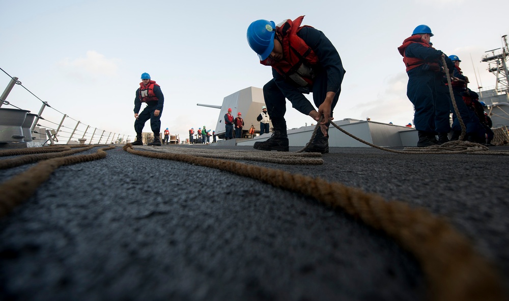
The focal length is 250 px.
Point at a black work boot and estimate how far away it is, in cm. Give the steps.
Location: (275, 139)
Opposite edges: (265, 150), (285, 121)
Size in the image = sqrt((285 - 265)^2 + (150 - 121)^2) = 35 px
Physical size ≈ 31.3 cm
Distance = focal length * physical size / size in the image = 250 * 31.3 / 35 = 223.6 cm
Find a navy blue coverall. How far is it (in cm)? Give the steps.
Location: (319, 86)
Opposite edges: (271, 119), (335, 48)
Size in the image = sqrt((335 - 271)^2 + (119 - 48)^2) = 96 px
Physical size ≈ 73.3 cm
Distance = focal length * physical size / size in the image = 250 * 73.3 / 96 = 190.9 cm
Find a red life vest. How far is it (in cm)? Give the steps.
Location: (294, 55)
Opposite edges: (287, 20), (301, 86)
Size in the image = sqrt((301 - 287)^2 + (86 - 20)^2) = 67 px
Physical size ≈ 49.5 cm
Distance = focal length * physical size / size in the image = 250 * 49.5 / 67 = 184.7 cm
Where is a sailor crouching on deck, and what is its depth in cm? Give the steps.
Location: (297, 77)
Opposite edges: (286, 20), (311, 151)
Size in the image = sqrt((311 - 286)^2 + (151 - 20)^2) = 133 px
Physical size ≈ 98.2 cm
Distance = focal length * physical size / size in the image = 250 * 98.2 / 133 = 184.6 cm
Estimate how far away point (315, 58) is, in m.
1.809
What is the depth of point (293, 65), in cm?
182.1
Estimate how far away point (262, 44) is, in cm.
174.1
